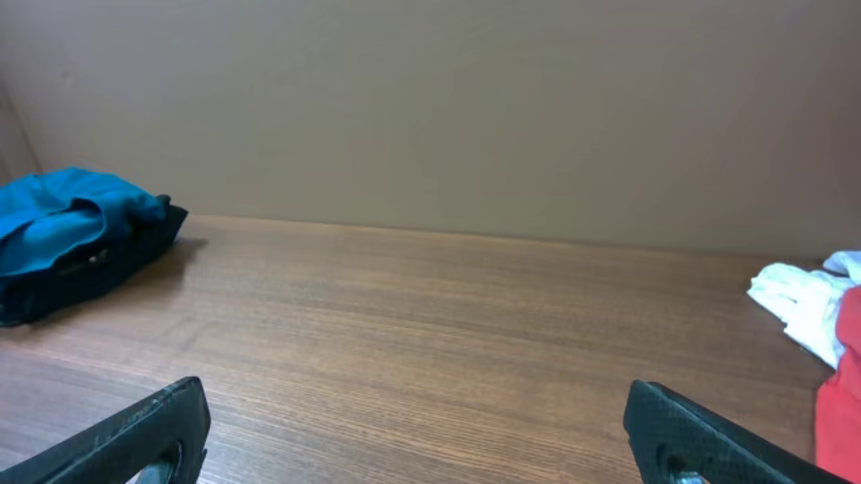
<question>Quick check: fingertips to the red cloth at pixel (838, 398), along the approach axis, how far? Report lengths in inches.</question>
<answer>6.9</answer>
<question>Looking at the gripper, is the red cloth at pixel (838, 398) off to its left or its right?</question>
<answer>right</answer>
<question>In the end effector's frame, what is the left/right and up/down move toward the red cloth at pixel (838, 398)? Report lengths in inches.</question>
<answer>12.0 to the right, then 6.7 down</answer>
